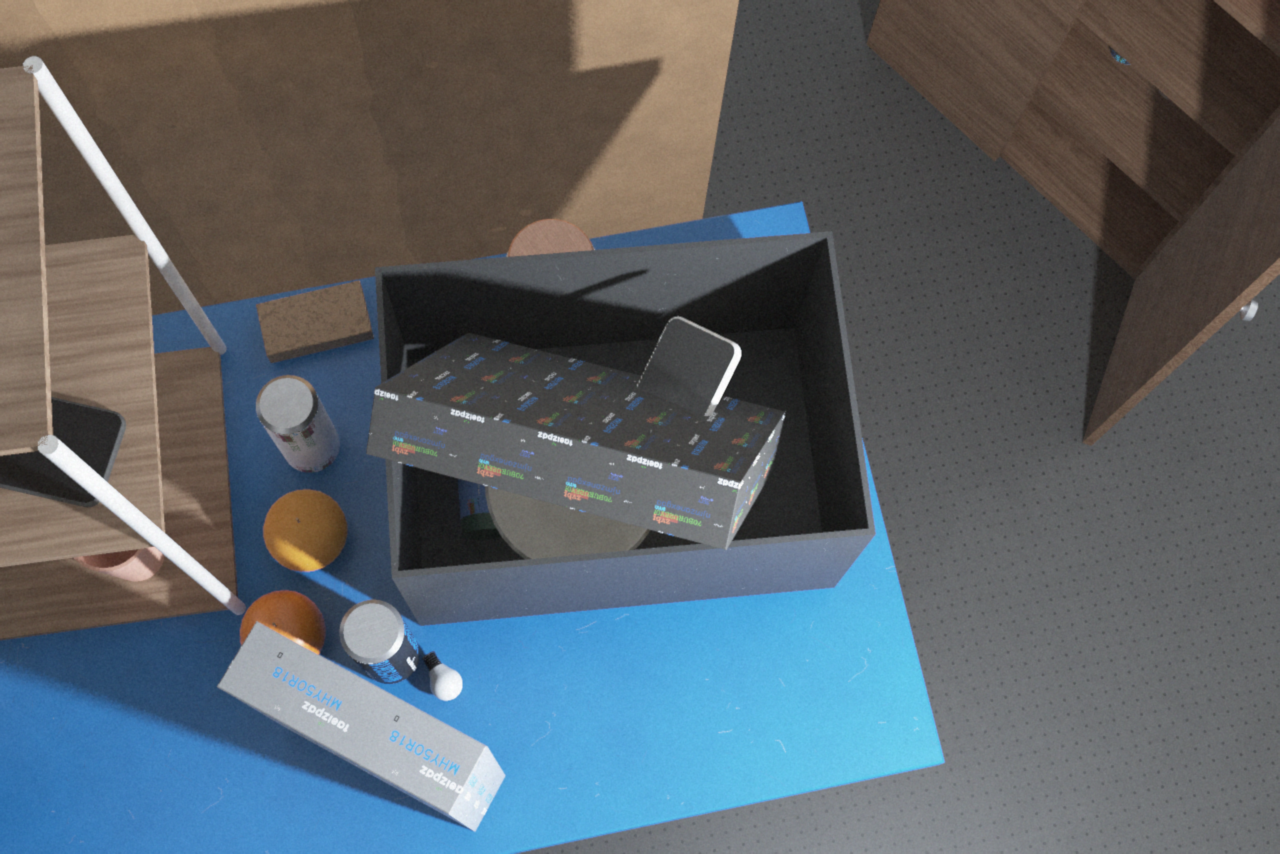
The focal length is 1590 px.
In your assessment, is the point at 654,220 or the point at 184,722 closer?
the point at 184,722

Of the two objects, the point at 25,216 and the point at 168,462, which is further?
the point at 168,462

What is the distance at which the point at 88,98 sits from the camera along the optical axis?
167.5 cm

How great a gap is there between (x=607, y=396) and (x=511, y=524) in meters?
0.19

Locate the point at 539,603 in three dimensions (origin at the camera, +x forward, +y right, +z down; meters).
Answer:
(1.392, -0.088, 0.155)

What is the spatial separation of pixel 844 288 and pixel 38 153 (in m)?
1.62

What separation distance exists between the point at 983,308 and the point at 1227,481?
0.44 m

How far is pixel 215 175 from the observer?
74.42 inches

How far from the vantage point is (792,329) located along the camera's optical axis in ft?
5.02

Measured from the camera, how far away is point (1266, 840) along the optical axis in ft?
7.31

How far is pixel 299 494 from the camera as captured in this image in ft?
4.63

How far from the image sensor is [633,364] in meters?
1.52

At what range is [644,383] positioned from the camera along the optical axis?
4.316ft

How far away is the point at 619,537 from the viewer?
1.41 meters

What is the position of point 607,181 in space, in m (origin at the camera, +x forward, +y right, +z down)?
(2.125, -0.043, -0.328)

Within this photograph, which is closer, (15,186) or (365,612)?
(15,186)

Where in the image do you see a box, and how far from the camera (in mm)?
(314, 321), 1497 mm

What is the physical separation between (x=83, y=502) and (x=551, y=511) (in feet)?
1.37
